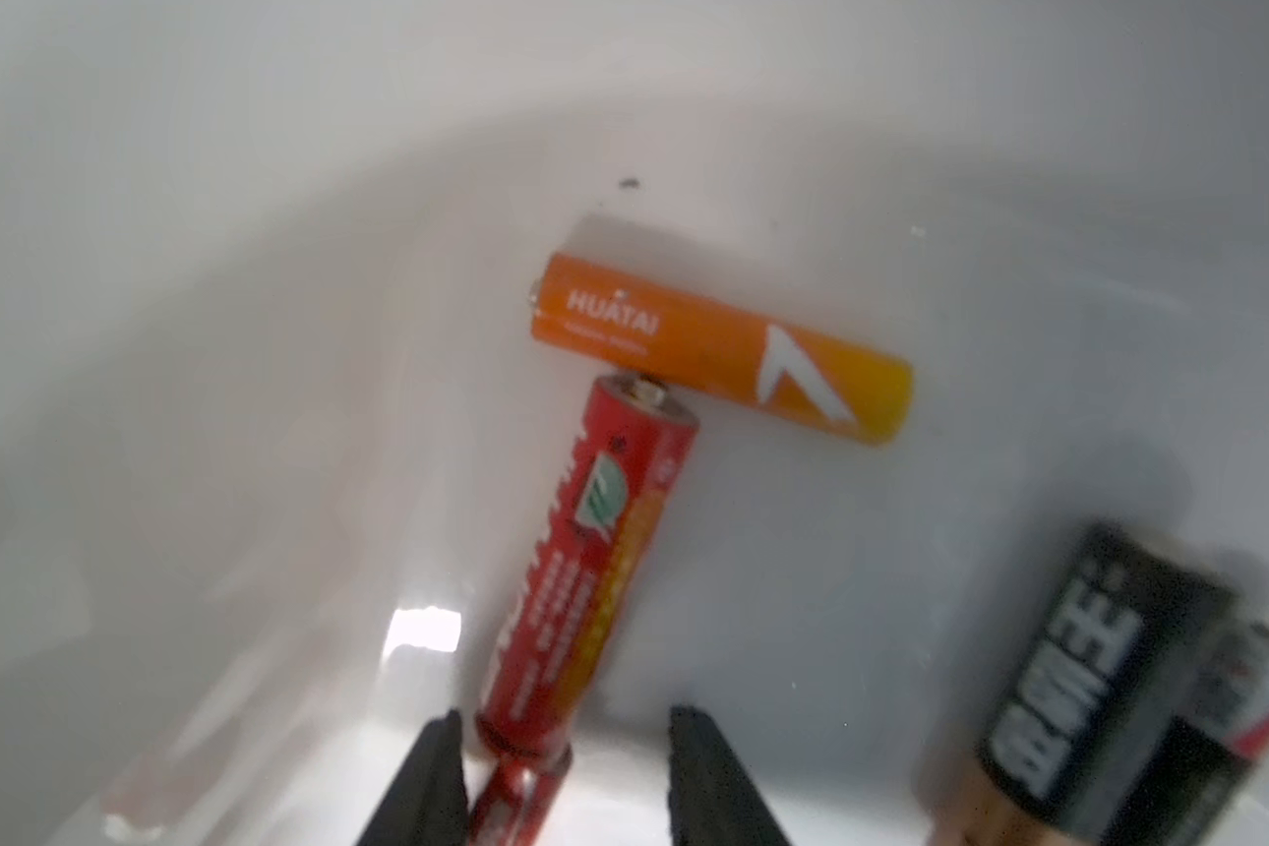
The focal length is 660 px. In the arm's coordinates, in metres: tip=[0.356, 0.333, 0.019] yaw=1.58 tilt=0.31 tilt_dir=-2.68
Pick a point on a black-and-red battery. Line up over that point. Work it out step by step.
Black-and-red battery: pixel (1205, 774)
Going straight down, the gripper lands at: (550, 739)
Offset right in the image ≈ 0.082 m
Offset up in the image ≈ 0.006 m (as if seen from straight overhead; perspective puts the point's pixel below the landing spot)
Image right, in the arm's axes = (cos(yaw), sin(yaw)) = (cos(1.58), sin(1.58)) = (-0.009, 1.000)
Image up, in the arm's axes = (-sin(yaw), cos(yaw)) = (-1.000, -0.009)
Move = offset right × image right + offset up × image up = 0.082 × (-0.009, 1.000) + 0.006 × (-1.000, -0.009) = (-0.007, 0.082) m
Goal = tip + move = (0.356, 0.333) + (-0.007, 0.082) = (0.349, 0.415) m
Length of the move = √((-0.007)² + 0.082²) = 0.082 m
Lined up to begin with (within 0.02 m)? 0.082 ≥ 0.02, so no
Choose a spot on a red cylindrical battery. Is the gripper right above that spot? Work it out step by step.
Red cylindrical battery: pixel (577, 561)
Going straight down, the gripper lands at: (550, 739)
Offset right in the image ≈ 0.003 m
Offset up in the image ≈ 0.028 m
Image right, in the arm's axes = (cos(yaw), sin(yaw)) = (cos(1.58), sin(1.58)) = (-0.009, 1.000)
Image up, in the arm's axes = (-sin(yaw), cos(yaw)) = (-1.000, -0.009)
Move = offset right × image right + offset up × image up = 0.003 × (-0.009, 1.000) + 0.028 × (-1.000, -0.009) = (-0.028, 0.003) m
Goal = tip + move = (0.356, 0.333) + (-0.028, 0.003) = (0.328, 0.336) m
Length of the move = √((-0.028)² + 0.003²) = 0.028 m
Lined up (within 0.02 m)? 0.028 ≥ 0.02, so no
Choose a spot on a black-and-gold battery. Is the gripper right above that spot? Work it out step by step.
Black-and-gold battery: pixel (1067, 703)
Going straight down, the gripper lands at: (550, 739)
Offset right in the image ≈ 0.065 m
Offset up in the image ≈ 0.013 m
Image right, in the arm's axes = (cos(yaw), sin(yaw)) = (cos(1.58), sin(1.58)) = (-0.009, 1.000)
Image up, in the arm's axes = (-sin(yaw), cos(yaw)) = (-1.000, -0.009)
Move = offset right × image right + offset up × image up = 0.065 × (-0.009, 1.000) + 0.013 × (-1.000, -0.009) = (-0.014, 0.065) m
Goal = tip + move = (0.356, 0.333) + (-0.014, 0.065) = (0.342, 0.398) m
Length of the move = √((-0.014)² + 0.065²) = 0.066 m
Lined up (within 0.02 m)? 0.066 ≥ 0.02, so no
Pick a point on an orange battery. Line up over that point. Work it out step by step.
Orange battery: pixel (720, 356)
Going straight down, the gripper lands at: (550, 739)
Offset right in the image ≈ 0.020 m
Offset up in the image ≈ 0.053 m
Image right, in the arm's axes = (cos(yaw), sin(yaw)) = (cos(1.58), sin(1.58)) = (-0.009, 1.000)
Image up, in the arm's axes = (-sin(yaw), cos(yaw)) = (-1.000, -0.009)
Move = offset right × image right + offset up × image up = 0.020 × (-0.009, 1.000) + 0.053 × (-1.000, -0.009) = (-0.053, 0.020) m
Goal = tip + move = (0.356, 0.333) + (-0.053, 0.020) = (0.303, 0.353) m
Length of the move = √((-0.053)² + 0.020²) = 0.057 m
Lined up to begin with (within 0.02 m)? 0.057 ≥ 0.02, so no
